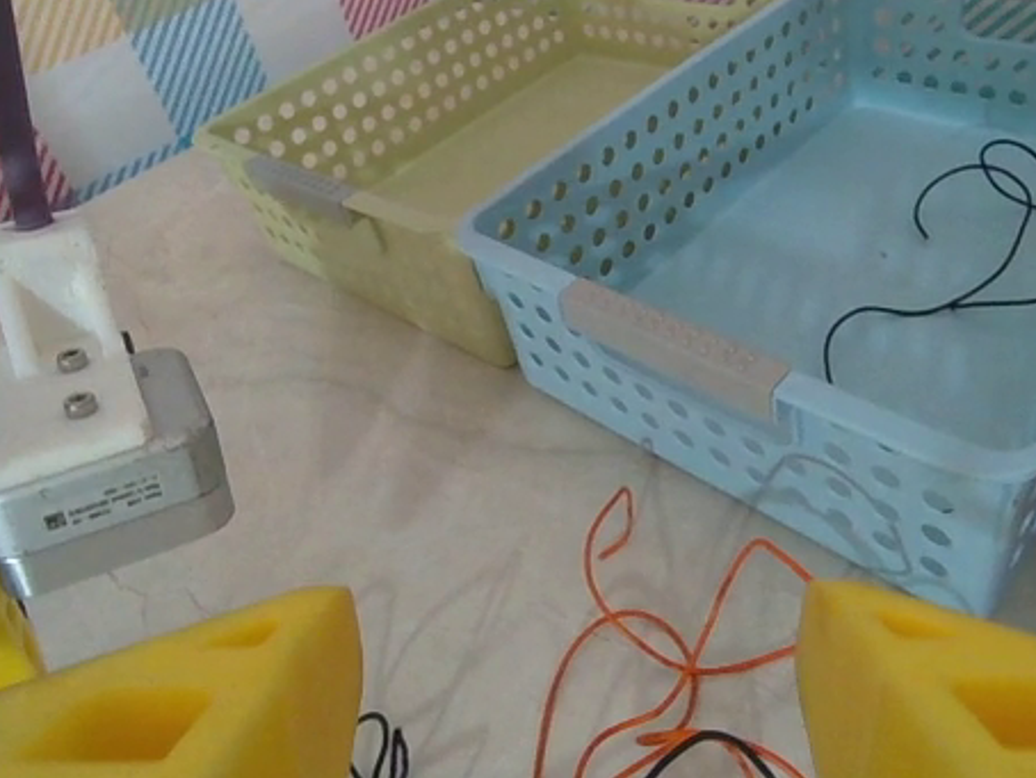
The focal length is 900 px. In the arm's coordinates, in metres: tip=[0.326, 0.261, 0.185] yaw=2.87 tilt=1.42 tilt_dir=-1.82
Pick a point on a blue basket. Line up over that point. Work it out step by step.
Blue basket: at (665, 347)
Spot straight below the gripper: below the picture
Gap right in the picture ≈ 0.014 m
Gap up in the picture ≈ 0.145 m
Picture right, in the arm's axes = (cos(yaw), sin(yaw)) = (cos(2.87), sin(2.87)) = (-0.963, 0.268)
Picture up, in the arm's axes = (-sin(yaw), cos(yaw)) = (-0.268, -0.963)
Move = gap right * picture right + gap up * picture up = 0.014 * (-0.963, 0.268) + 0.145 * (-0.268, -0.963) = (-0.052, -0.136) m
Target = tip + move = (0.326, 0.261) + (-0.052, -0.136) = (0.274, 0.125) m
Length of the move = sqrt((-0.052)^2 + (-0.136)^2) = 0.146 m
Already lined up (within 0.02 m)? 0.146 >= 0.02, so no
